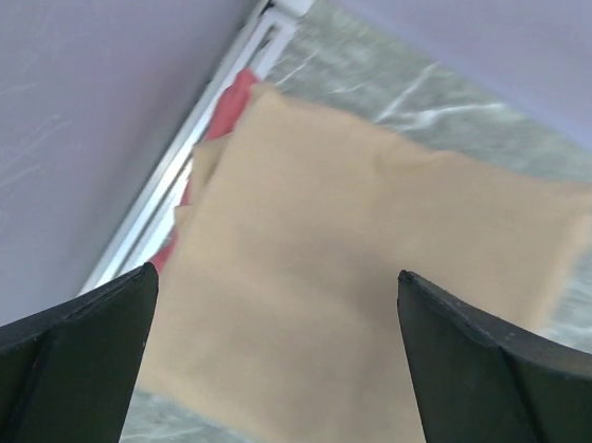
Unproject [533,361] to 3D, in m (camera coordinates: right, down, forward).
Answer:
(0.041, 0.024, 0.071)

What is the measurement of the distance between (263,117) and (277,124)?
11mm

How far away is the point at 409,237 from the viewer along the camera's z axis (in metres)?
0.268

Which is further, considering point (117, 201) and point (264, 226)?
point (117, 201)

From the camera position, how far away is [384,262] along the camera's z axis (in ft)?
0.879

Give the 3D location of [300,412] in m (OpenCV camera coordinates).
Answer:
(0.003, 0.123, 0.262)

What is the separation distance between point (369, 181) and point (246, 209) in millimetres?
84

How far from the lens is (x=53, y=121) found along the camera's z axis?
0.728ft

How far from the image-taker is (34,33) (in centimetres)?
18.2

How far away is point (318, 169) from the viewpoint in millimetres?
279

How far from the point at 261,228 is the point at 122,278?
0.150m

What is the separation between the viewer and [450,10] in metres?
0.296

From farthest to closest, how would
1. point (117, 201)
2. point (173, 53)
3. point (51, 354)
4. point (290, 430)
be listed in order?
1. point (117, 201)
2. point (173, 53)
3. point (290, 430)
4. point (51, 354)

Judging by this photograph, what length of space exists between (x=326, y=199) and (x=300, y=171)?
0.084 feet

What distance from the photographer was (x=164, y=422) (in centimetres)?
32.6

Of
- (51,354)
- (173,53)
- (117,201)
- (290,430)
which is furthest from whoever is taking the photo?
(117,201)

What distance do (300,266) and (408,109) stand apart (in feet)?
0.542

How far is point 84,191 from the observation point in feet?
0.937

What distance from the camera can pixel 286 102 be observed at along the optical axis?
0.938 ft

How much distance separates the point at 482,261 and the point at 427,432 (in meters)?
0.164

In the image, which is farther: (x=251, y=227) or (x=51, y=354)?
(x=251, y=227)

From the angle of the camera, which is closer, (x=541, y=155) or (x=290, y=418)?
(x=290, y=418)

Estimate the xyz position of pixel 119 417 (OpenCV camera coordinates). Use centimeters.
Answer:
(-5.1, 5.6, 11.7)
